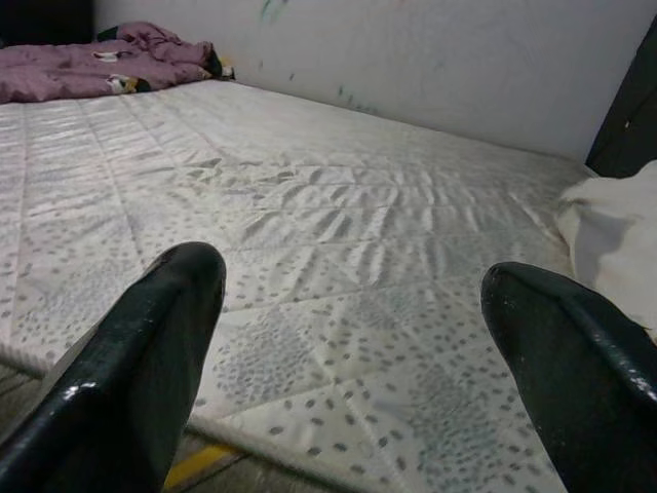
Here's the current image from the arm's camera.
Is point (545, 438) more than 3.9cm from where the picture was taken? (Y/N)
Y
